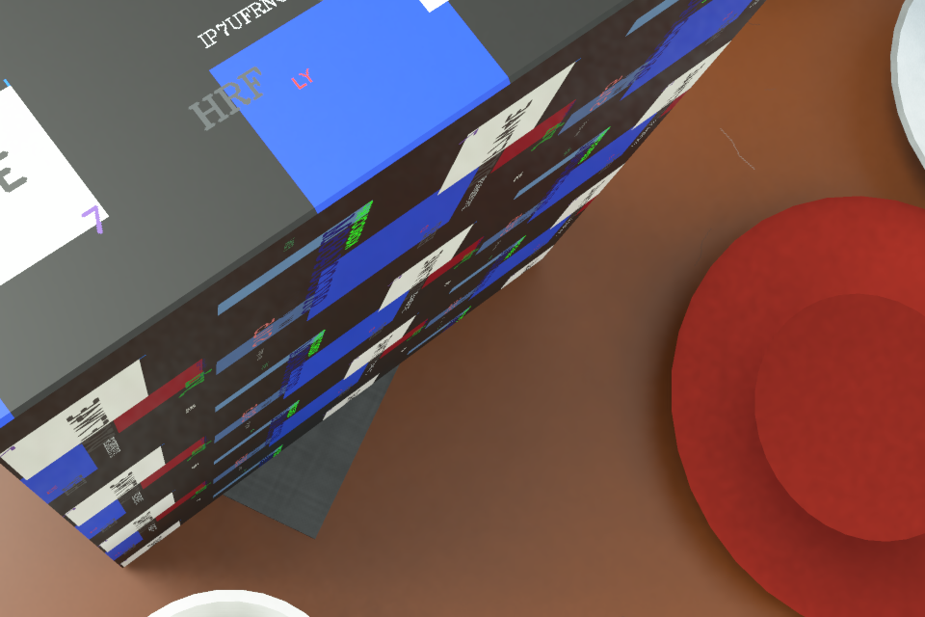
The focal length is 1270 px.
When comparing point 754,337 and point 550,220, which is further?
point 754,337

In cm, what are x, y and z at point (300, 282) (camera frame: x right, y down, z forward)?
(-2.7, -0.4, 21.3)

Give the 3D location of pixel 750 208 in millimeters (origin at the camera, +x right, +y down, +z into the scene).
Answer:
(117, -41, 517)

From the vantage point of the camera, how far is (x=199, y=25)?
181 millimetres

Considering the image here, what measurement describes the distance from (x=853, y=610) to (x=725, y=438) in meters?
0.078

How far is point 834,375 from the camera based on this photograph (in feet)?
1.644

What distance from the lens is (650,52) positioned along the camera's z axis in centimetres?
24.9

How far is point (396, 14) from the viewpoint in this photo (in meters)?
0.188

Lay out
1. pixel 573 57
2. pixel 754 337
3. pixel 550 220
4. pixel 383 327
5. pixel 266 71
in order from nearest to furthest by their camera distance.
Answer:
1. pixel 266 71
2. pixel 573 57
3. pixel 383 327
4. pixel 550 220
5. pixel 754 337

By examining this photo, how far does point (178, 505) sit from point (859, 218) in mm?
293

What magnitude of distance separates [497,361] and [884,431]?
156 millimetres

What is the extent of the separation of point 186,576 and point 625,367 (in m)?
0.180

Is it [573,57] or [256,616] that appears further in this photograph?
[256,616]

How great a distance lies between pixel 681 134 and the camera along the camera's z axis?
52.0 cm

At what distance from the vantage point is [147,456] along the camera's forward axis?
263 millimetres

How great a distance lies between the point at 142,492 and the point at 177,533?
0.476ft

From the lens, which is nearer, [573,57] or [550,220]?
[573,57]

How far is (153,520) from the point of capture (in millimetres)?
371

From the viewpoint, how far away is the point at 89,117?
0.574 ft

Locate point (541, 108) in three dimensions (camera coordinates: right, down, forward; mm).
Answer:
(14, -35, 223)

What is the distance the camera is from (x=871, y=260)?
1.675 ft

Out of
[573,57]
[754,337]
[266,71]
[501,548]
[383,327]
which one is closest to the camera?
[266,71]

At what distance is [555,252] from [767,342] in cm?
9.1
